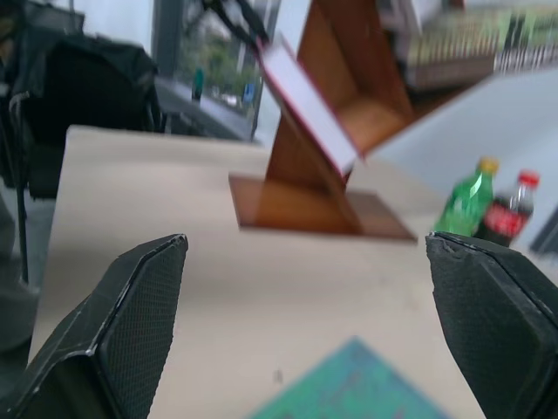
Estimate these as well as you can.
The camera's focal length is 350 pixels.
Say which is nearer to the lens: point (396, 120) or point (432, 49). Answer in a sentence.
I'd say point (432, 49).
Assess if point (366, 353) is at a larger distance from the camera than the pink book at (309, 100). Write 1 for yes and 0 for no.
0
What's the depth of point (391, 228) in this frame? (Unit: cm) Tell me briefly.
57.6 cm, roughly.
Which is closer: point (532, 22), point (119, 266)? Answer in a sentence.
It's point (119, 266).
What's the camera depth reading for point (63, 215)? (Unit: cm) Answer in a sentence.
I'd say 41.3 cm.
